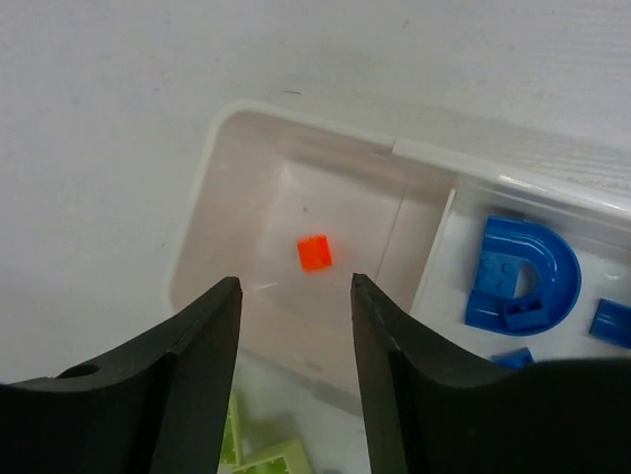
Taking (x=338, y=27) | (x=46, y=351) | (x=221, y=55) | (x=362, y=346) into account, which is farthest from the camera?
(x=46, y=351)

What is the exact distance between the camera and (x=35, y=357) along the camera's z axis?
0.939ft

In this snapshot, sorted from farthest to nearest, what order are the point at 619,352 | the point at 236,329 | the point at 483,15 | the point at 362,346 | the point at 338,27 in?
1. the point at 338,27
2. the point at 483,15
3. the point at 619,352
4. the point at 236,329
5. the point at 362,346

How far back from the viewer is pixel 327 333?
0.226 m

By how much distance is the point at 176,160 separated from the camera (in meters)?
0.258

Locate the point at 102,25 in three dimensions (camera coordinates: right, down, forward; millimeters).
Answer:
(-137, -136, 279)

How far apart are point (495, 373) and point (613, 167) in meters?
0.169

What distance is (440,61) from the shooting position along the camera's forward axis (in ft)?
0.701

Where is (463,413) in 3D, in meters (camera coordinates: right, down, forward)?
(0.015, 0.018, 0.045)

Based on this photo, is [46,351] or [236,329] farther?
[46,351]

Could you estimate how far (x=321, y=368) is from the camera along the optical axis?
184 mm

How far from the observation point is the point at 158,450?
66 millimetres

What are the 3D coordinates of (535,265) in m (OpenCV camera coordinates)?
(0.088, 0.011, 0.178)

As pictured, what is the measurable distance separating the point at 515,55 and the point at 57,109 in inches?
10.90

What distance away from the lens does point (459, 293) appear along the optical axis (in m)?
0.203

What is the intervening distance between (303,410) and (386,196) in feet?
0.384

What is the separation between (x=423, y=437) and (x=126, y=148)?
0.262 metres

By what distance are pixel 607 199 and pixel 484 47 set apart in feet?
0.347

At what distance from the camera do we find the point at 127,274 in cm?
26.6

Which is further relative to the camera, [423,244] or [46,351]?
[46,351]

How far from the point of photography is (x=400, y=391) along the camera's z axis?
0.208ft

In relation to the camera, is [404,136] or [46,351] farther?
[46,351]

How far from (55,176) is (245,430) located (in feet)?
0.660
